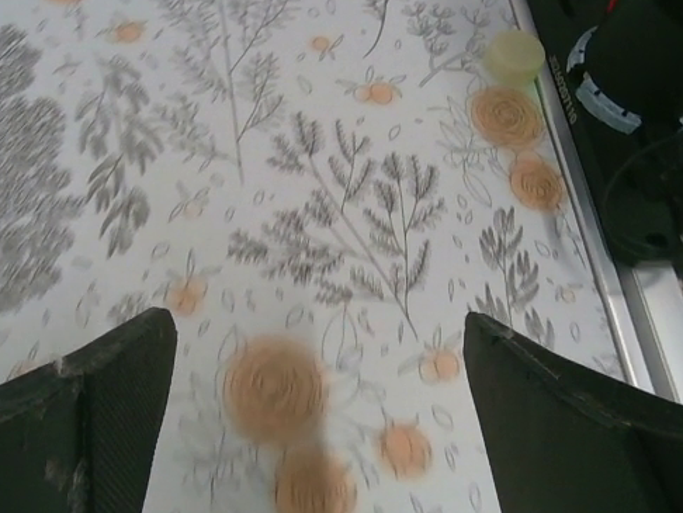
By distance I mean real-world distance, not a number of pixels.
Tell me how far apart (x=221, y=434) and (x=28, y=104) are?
0.176m

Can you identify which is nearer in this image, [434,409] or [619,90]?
[434,409]

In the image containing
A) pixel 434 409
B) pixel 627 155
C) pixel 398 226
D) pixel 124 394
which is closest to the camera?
pixel 124 394

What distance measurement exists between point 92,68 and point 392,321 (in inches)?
7.40

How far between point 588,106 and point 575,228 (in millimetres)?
66

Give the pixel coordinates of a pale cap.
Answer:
[516, 55]

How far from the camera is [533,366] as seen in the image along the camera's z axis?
106mm

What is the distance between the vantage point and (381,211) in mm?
253

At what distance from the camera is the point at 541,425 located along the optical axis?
100 millimetres

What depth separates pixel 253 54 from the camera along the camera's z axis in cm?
27.9

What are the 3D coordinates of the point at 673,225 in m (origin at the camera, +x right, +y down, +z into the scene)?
(0.156, -0.015, 0.264)

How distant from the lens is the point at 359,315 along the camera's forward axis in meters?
0.231

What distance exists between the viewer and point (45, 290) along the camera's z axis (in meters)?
0.215

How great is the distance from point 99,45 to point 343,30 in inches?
4.96

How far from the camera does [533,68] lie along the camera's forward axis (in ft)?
0.943

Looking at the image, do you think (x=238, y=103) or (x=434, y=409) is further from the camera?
(x=238, y=103)

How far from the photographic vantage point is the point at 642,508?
0.233 feet

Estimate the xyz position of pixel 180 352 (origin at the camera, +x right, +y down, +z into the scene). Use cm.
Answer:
(-6.3, 3.8, 21.4)
